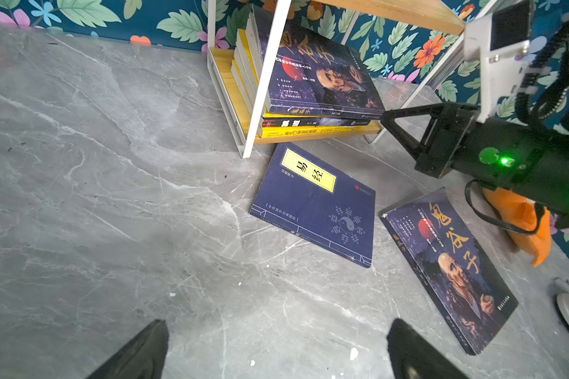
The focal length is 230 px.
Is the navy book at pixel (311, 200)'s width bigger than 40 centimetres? No
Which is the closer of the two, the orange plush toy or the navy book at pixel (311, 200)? The navy book
